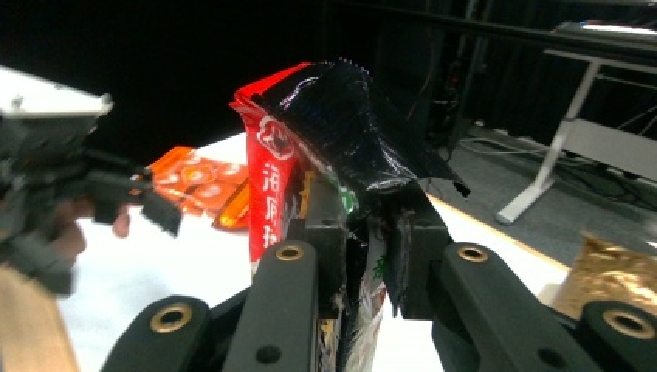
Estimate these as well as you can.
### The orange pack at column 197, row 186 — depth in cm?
54.8 centimetres

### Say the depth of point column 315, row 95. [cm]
11.1 centimetres

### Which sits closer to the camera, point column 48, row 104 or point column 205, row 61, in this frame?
point column 48, row 104

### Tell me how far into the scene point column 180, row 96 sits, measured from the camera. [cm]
125.6 centimetres

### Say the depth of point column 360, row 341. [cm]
9.8 centimetres

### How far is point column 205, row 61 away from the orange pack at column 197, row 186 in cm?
90.2 centimetres

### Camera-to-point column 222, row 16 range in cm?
124.6 centimetres

